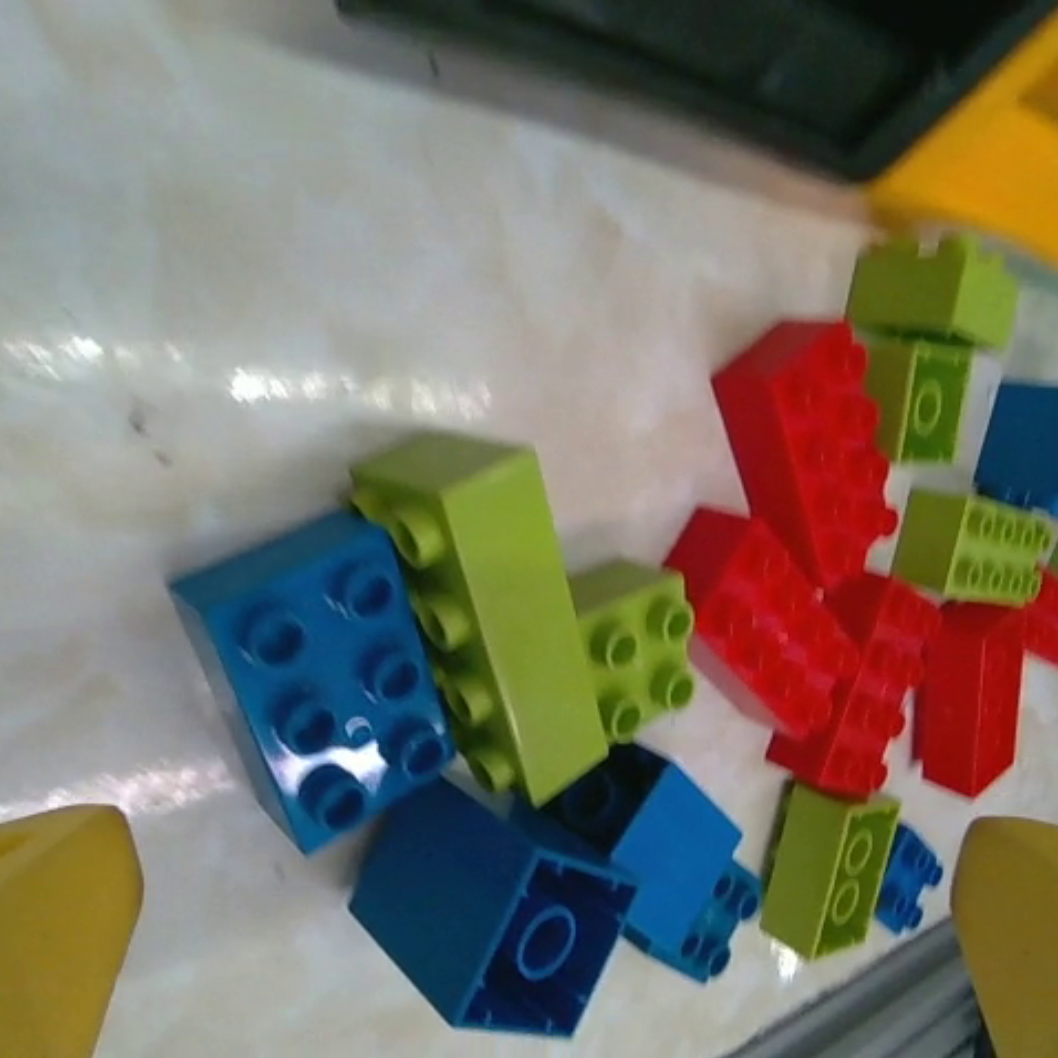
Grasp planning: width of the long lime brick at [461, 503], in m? My estimate is 0.026 metres.
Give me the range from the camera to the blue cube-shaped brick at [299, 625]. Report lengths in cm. About 13.2 centimetres from the camera.
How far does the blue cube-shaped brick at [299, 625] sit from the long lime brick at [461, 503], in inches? About 1.2 inches apart.
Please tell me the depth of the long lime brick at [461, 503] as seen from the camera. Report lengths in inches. That's 5.3 inches.
